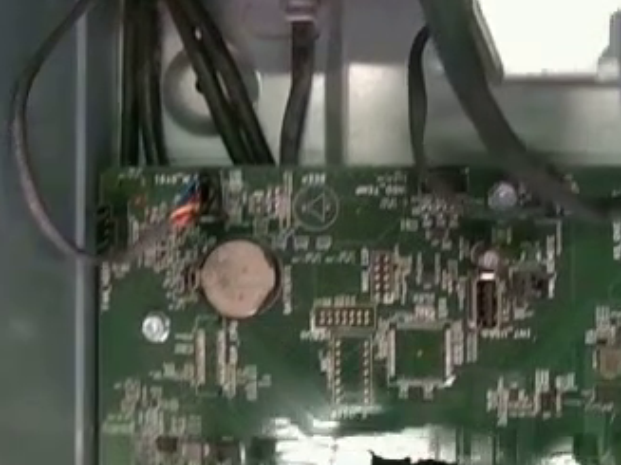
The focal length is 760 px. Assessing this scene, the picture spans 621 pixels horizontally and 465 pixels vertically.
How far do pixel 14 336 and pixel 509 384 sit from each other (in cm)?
12.5

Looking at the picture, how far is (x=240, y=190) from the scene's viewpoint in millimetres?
210

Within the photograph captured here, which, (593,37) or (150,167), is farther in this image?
(150,167)

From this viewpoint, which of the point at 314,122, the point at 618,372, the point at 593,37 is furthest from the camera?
the point at 314,122

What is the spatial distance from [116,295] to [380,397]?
3.08 inches

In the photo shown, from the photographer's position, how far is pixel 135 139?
0.739ft

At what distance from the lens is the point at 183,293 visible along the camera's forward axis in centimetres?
21.2

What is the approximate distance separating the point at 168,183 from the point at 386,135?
6.4 cm

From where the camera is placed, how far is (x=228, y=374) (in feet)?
0.694

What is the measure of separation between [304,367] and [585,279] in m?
0.080

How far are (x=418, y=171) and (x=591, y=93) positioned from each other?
58 mm

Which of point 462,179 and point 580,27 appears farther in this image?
point 462,179

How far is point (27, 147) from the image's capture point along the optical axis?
0.175m

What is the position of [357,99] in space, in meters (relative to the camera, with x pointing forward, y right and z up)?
(0.220, 0.014, 0.039)

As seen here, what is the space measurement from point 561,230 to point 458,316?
36 millimetres

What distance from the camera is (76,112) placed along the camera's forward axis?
20.6cm

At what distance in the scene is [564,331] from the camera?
20.1 centimetres

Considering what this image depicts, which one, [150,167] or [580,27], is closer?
[580,27]

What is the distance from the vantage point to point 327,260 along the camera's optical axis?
0.681ft

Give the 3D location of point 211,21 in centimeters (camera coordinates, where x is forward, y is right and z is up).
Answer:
(21.7, -2.8, 6.1)

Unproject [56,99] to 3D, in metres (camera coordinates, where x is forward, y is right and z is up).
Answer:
(0.194, -0.064, 0.034)

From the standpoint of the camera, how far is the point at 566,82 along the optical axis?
0.403 ft

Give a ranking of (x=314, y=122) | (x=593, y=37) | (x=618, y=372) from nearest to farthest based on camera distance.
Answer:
1. (x=593, y=37)
2. (x=618, y=372)
3. (x=314, y=122)
